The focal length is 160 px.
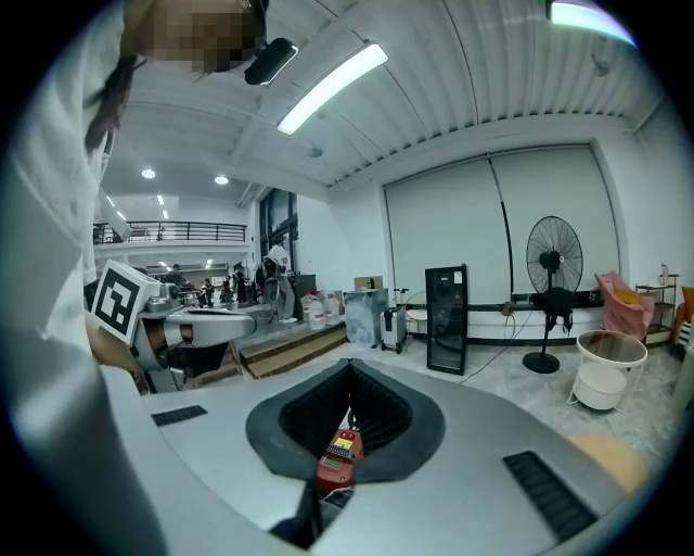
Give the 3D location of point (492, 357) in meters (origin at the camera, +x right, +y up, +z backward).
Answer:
(1.638, -0.899, -1.417)

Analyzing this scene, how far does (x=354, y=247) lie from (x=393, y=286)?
1031 mm

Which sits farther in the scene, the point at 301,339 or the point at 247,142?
the point at 301,339

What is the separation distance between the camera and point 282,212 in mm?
5403

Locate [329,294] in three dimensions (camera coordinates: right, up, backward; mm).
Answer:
(-413, -288, -3087)

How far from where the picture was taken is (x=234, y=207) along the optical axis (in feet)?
21.38

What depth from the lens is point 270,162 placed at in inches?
83.77

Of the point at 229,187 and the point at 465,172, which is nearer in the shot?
the point at 465,172

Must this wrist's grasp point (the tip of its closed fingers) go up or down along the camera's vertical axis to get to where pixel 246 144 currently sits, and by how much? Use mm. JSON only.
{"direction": "up", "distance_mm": 1704}

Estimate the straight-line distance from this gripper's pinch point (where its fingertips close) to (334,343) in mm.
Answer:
2458

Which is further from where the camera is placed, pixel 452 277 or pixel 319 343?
pixel 319 343

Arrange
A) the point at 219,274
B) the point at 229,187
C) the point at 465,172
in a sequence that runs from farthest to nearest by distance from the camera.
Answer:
the point at 219,274, the point at 229,187, the point at 465,172

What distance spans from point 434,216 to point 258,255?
690.0 cm

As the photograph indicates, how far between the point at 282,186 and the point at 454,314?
3.13 metres

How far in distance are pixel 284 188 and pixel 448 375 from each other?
140.96 inches

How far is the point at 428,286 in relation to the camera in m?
1.50

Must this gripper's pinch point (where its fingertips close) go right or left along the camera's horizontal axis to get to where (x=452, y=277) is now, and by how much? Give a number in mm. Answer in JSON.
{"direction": "right", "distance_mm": 938}

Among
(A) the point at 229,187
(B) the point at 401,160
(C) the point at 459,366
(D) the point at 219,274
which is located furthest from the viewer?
(D) the point at 219,274

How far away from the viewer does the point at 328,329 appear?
2.74 meters

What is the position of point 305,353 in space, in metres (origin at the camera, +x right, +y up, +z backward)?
(-0.610, -0.989, -2.039)

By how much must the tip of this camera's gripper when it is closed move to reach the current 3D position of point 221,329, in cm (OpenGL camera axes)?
(-13.8, -0.3, -4.5)

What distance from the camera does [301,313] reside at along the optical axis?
9.932 ft

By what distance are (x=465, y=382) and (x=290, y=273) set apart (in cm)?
335.2

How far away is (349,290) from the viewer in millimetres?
3197

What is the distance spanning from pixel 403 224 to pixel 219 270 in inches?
310.21

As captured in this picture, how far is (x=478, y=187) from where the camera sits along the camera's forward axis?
1.78m

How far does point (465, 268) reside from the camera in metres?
1.26
